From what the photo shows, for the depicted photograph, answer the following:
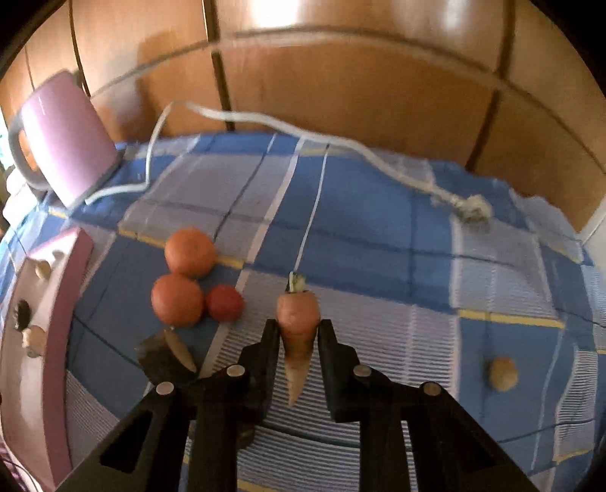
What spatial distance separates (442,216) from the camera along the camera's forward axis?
0.180 metres

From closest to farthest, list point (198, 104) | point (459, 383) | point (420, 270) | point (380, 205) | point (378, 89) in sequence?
point (459, 383), point (420, 270), point (380, 205), point (378, 89), point (198, 104)

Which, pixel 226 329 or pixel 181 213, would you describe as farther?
pixel 181 213

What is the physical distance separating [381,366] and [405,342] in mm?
25

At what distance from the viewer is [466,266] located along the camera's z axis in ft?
0.524

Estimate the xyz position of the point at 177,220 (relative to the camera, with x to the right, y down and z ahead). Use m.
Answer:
(-0.122, -0.044, 0.211)

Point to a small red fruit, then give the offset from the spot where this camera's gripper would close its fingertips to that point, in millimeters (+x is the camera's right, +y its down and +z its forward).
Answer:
(224, 303), offset (-49, -11, 17)

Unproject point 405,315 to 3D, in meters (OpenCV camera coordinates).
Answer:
(0.079, 0.038, 0.156)

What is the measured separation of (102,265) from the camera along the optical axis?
18.1 centimetres

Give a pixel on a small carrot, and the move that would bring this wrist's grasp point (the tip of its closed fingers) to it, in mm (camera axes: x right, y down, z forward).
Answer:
[297, 326], offset (-1, -8, -23)

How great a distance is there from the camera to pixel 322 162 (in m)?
0.244

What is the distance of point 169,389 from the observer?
0.201 ft

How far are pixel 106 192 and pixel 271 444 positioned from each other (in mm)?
371

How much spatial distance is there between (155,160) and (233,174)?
16.0 cm

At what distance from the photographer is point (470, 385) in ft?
0.391

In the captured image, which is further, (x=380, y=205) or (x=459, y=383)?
(x=380, y=205)

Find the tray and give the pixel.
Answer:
[64, 273]

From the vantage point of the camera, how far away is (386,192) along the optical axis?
0.664 feet

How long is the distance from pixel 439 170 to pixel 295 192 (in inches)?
8.49

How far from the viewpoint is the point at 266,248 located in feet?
0.628

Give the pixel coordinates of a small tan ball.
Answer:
(503, 374)
